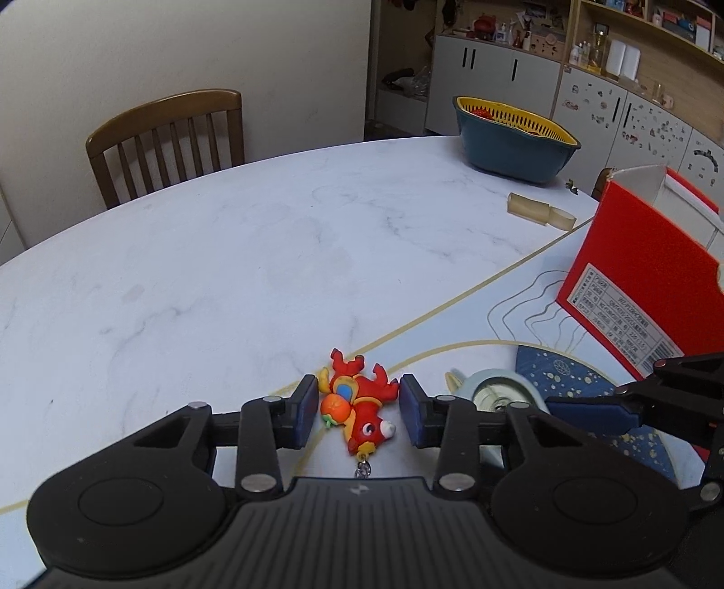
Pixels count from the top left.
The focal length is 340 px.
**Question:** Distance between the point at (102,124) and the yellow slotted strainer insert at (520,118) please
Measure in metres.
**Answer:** around 1.022 metres

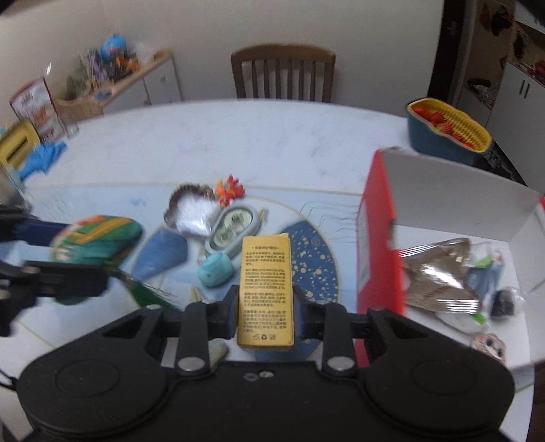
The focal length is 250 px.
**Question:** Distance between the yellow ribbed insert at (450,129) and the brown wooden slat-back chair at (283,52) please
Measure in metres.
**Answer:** around 0.841 metres

